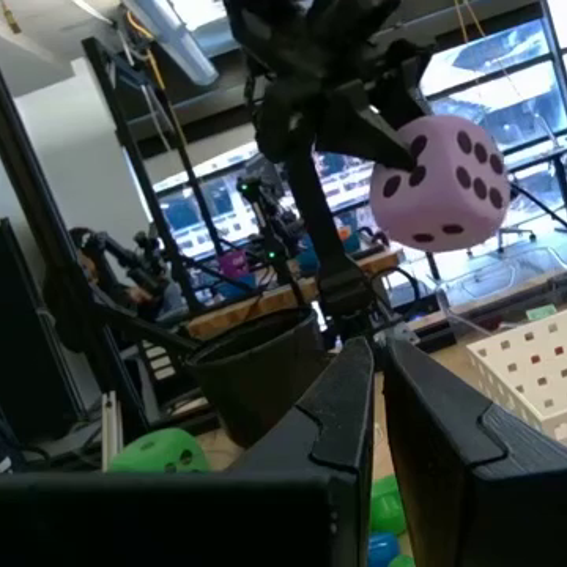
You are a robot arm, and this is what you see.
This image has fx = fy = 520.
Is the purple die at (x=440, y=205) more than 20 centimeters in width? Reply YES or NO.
NO
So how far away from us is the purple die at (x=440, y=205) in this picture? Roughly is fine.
Approx. 0.36 meters
